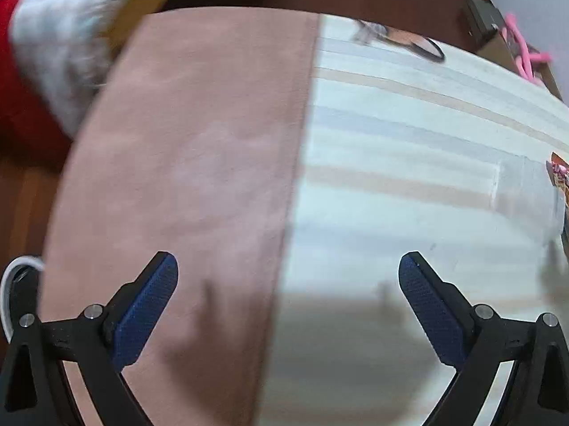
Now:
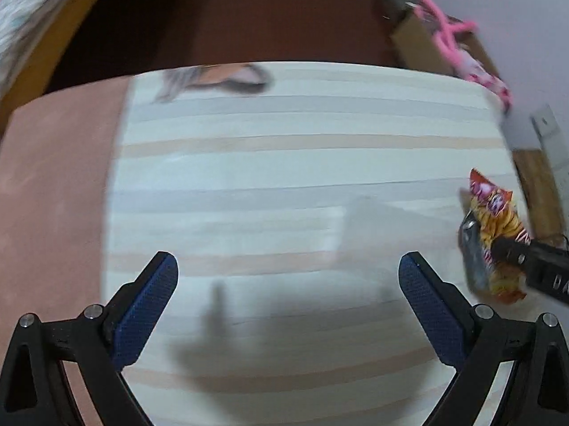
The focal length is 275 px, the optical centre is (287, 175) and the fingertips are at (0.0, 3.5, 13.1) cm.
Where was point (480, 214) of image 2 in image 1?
[560, 187]
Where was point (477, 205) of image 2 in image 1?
[558, 181]
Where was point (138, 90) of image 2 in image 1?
[330, 27]
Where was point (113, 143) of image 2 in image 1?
[311, 63]
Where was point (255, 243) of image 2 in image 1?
[448, 177]
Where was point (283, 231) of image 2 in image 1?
[466, 173]
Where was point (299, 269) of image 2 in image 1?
[476, 206]
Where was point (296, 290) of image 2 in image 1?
[474, 223]
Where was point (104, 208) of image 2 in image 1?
[301, 119]
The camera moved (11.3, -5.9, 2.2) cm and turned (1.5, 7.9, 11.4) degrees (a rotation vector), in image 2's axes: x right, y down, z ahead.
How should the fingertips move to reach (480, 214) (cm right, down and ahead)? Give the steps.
Match in image 1: (560, 187)
Lens distortion: too large to triangulate
Depth by eye ≈ 17.2 cm
Right of the camera ≈ 14.9 cm
Down from the camera ≈ 3.1 cm
From the fingertips = (right, down, depth) - fingertips = (14.9, 3.1, 17.2) - (0.0, 3.5, 13.1) = (14.9, -0.4, 4.1) cm
If I closed now, would that point be between the fingertips? no
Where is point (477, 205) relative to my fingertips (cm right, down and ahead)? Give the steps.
Match in image 1: (558, 181)
Lens distortion: too large to triangulate
Depth by eye ≈ 17.5 cm
Right of the camera ≈ 14.8 cm
Down from the camera ≈ 2.4 cm
From the fingertips = (right, down, depth) - fingertips = (14.8, 2.4, 17.5) - (0.0, 3.5, 13.1) = (14.8, -1.1, 4.4) cm
If I closed now, would that point be between the fingertips? no
